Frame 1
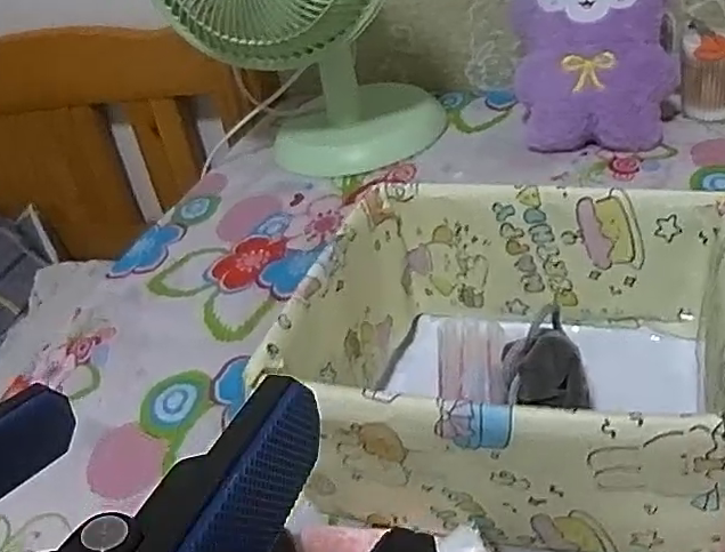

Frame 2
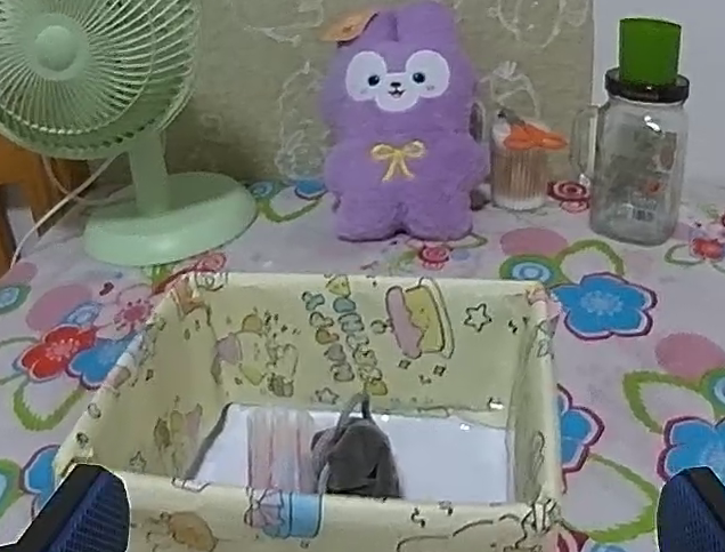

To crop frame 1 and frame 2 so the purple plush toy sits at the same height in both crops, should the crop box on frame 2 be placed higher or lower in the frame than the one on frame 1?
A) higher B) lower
B
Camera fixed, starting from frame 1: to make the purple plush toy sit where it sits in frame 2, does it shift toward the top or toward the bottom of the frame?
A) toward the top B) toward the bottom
B
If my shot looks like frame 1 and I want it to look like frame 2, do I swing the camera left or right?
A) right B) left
A
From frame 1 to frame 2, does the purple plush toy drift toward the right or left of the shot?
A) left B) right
A
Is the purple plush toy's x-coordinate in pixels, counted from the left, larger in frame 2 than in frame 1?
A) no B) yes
A
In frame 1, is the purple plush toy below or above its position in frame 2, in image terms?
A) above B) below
A
